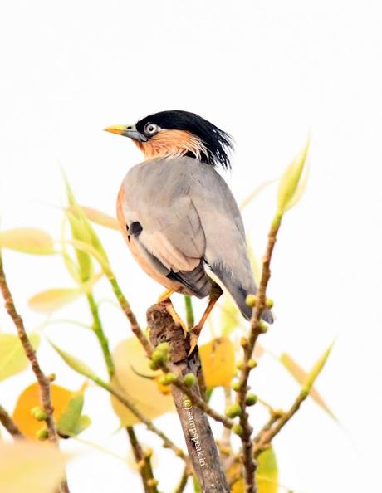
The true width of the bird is 87 mm.
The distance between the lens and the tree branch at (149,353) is 698 mm.
